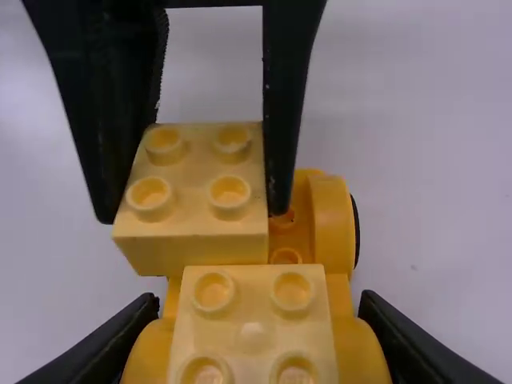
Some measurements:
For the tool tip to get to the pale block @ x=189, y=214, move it 1.5cm left, 4.0cm up and 1.1cm back.
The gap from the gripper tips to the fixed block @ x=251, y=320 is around 3.3cm.
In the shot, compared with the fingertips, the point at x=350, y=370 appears lower.
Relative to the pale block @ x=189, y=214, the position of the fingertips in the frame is lower.
